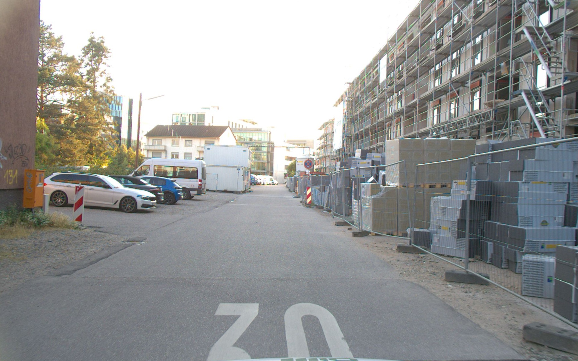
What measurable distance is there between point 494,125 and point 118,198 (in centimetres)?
1761

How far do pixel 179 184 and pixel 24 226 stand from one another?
15624 millimetres

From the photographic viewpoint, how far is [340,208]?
1911 cm

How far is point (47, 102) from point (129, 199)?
46.2m

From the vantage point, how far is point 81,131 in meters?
55.8

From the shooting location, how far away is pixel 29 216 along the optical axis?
1241cm

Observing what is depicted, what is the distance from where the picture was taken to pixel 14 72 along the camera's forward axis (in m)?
12.2

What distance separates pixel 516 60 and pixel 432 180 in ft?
29.6

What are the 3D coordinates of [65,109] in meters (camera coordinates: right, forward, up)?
(-26.66, 56.67, 7.51)

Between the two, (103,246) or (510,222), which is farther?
(103,246)

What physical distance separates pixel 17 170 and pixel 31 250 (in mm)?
3878

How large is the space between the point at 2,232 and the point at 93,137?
158 feet

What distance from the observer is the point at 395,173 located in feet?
50.2

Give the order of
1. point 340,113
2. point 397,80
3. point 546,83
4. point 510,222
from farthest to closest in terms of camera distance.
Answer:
point 340,113, point 397,80, point 546,83, point 510,222

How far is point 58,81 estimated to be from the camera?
53.4 m

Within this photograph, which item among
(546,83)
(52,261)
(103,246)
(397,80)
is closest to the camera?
(52,261)

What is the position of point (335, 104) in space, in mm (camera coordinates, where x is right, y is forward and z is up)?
(6565, 76444, 10925)

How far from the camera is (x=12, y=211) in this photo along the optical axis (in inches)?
482

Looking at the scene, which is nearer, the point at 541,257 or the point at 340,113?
the point at 541,257

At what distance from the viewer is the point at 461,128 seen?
25560 millimetres

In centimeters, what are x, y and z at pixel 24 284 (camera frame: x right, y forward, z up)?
(-394, 711, -149)

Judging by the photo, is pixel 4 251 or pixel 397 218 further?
pixel 397 218

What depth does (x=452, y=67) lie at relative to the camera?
28.3 meters
